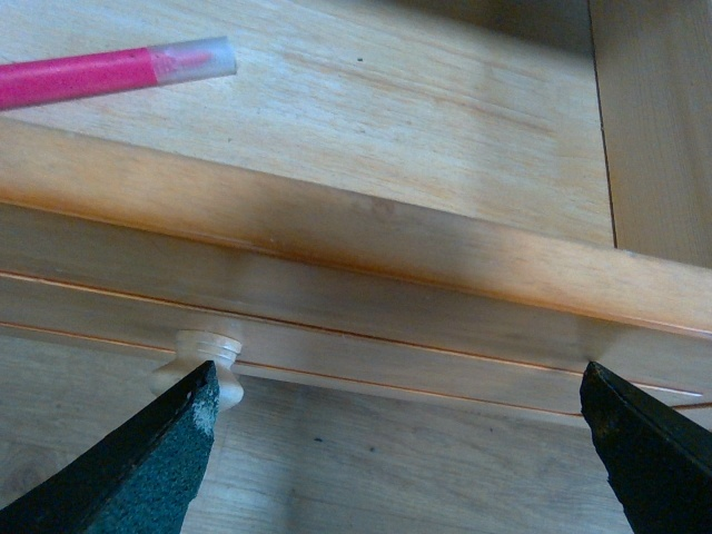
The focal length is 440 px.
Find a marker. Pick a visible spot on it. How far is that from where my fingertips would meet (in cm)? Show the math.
Where the fingertips would meet: at (391, 371), depth ≈ 10.0 cm
Marker: at (106, 75), depth ≈ 17.7 cm
Forward = object depth − fingertip depth = 17.7 − 10.0 = 7.7 cm
Right of the fingertips ≈ -10.9 cm
Down from the fingertips ≈ -10.2 cm
Straight-line distance = √(forward² + right² + down²) = √(7.7² + (-10.9)² + (-10.2)²) = 16.8 cm
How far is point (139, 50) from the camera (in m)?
0.183
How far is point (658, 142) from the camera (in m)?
0.190
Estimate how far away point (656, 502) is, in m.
0.077
